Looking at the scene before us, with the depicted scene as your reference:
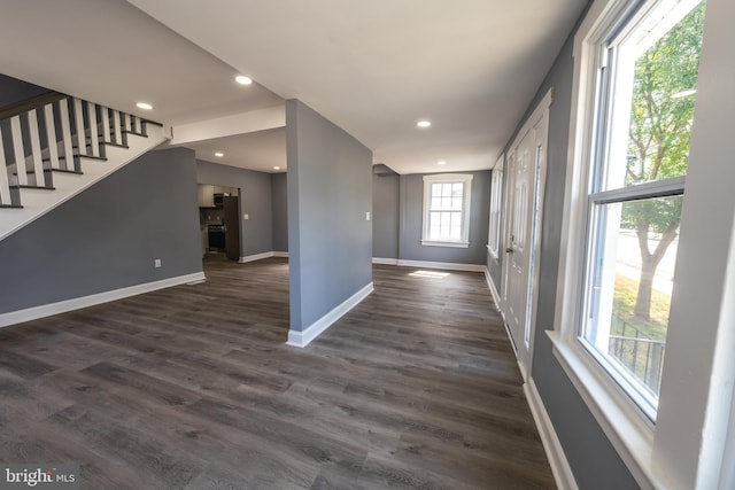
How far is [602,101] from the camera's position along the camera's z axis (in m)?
1.25

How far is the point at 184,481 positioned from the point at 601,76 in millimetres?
2739

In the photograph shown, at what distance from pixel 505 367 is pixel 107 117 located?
504 cm

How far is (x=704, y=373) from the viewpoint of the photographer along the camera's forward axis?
0.61m

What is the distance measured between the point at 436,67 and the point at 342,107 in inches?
40.6

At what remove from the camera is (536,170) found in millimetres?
2219

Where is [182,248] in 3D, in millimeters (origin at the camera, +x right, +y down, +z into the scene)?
(-3303, 61, 4902)

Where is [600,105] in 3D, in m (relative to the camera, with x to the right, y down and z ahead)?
(1.07, -0.64, 1.26)

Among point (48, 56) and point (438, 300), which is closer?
point (48, 56)

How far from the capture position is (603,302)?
1.27 m

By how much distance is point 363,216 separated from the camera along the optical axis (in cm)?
418

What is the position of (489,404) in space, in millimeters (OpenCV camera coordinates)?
(841, 1098, 1894)

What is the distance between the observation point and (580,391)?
3.81ft

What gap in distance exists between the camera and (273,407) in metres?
1.85

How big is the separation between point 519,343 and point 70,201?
536cm

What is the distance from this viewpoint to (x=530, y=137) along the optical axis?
2.38 meters

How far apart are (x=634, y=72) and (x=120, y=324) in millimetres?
4691

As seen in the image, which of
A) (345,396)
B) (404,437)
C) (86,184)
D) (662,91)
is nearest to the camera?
(662,91)

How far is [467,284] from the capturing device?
5.19 m

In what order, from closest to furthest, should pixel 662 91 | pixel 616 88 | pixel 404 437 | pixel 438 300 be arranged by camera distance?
pixel 662 91 < pixel 616 88 < pixel 404 437 < pixel 438 300

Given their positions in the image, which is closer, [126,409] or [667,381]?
[667,381]

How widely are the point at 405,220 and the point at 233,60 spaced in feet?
17.6

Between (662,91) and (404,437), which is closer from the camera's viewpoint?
(662,91)
